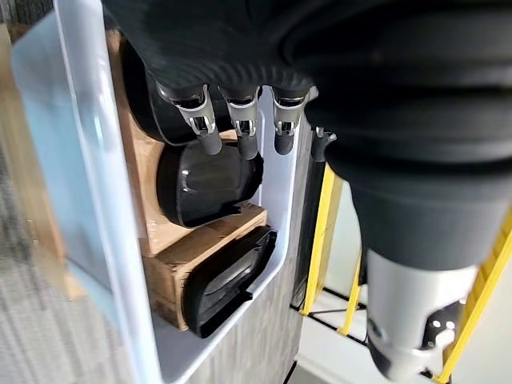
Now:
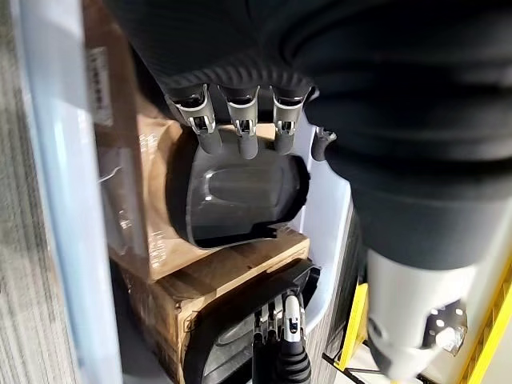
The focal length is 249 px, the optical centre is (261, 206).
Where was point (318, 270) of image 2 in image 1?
[275, 232]
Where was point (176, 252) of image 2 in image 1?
[167, 233]
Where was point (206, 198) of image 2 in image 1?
[184, 190]
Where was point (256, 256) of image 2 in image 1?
[226, 228]
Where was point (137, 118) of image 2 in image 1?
[132, 140]
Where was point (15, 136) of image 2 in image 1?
out of view
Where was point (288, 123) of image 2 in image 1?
on the gripper
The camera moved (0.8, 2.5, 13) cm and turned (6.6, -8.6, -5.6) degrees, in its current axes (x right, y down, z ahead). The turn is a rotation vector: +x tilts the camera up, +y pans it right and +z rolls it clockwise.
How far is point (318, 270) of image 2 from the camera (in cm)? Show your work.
In image 1: (275, 232)
Lens distortion: small
Without the rotation = (275, 232) rotated by (-6.6, 8.6, 5.6) degrees = (310, 265)
Shift in x = 310 − 318 = -8 px, too small to triangulate
Estimated depth ≈ 56.2 cm
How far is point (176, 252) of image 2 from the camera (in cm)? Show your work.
In image 1: (167, 233)
Lens distortion: small
Without the rotation = (167, 233) rotated by (-6.6, 8.6, 5.6) degrees = (203, 253)
Shift in x = 203 − 176 = 27 px
Pixels from centre = 203 − 261 = -58 px
Depth = (focal length × move right − pixels from centre × move ahead) / shift = (249 × 0.8 − (-58) × 13) / 27 = (199.2 − (-754)) / 27 = 953.2 / 27 = 35.3 cm
